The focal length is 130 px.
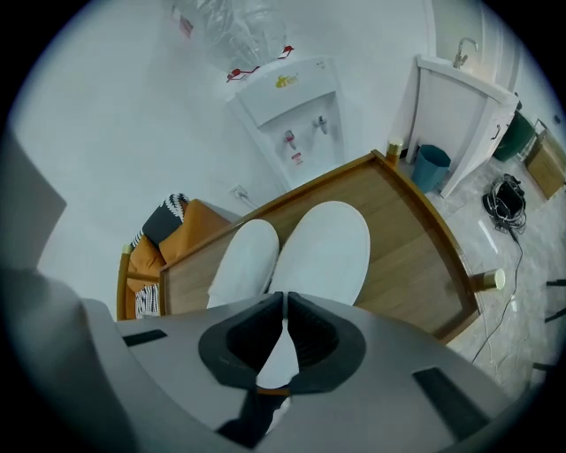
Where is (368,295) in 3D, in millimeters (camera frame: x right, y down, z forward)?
(103, 84, 142)

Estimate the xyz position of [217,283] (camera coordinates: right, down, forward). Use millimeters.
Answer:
(-118, 96, 209)

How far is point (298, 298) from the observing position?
95mm

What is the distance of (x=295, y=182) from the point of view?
517 mm

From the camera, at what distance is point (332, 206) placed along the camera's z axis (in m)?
0.159

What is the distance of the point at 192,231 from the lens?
25.54 inches

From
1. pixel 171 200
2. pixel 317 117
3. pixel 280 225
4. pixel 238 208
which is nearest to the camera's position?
pixel 280 225

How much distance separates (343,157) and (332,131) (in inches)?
4.94

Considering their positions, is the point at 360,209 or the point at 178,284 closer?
the point at 360,209

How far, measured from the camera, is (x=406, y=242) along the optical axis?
0.467ft

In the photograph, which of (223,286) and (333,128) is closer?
(223,286)

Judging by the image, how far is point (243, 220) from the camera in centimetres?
25.3

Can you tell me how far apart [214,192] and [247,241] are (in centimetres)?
71.1

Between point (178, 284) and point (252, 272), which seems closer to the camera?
point (252, 272)

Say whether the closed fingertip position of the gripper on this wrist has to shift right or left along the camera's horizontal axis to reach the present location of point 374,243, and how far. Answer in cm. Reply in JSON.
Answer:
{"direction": "right", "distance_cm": 12.7}

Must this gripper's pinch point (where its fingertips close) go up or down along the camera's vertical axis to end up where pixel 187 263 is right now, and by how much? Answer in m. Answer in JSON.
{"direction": "down", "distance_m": 0.038}

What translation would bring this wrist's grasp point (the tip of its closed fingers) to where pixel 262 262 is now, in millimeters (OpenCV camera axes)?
(-29, -1, 93)

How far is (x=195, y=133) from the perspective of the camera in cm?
46.1

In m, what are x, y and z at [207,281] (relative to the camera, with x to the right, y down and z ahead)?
(-0.168, 0.114, 0.252)

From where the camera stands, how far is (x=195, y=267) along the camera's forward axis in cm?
28.0

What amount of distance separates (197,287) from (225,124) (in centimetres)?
63.8

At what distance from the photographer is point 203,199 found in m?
0.781

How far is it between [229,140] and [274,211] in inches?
21.60

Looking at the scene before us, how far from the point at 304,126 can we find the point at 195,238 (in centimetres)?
73.0

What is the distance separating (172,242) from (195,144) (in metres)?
0.652

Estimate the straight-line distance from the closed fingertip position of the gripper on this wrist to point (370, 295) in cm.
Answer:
12.2

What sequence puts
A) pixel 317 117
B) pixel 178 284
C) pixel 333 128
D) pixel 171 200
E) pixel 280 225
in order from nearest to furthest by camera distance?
1. pixel 280 225
2. pixel 178 284
3. pixel 317 117
4. pixel 333 128
5. pixel 171 200
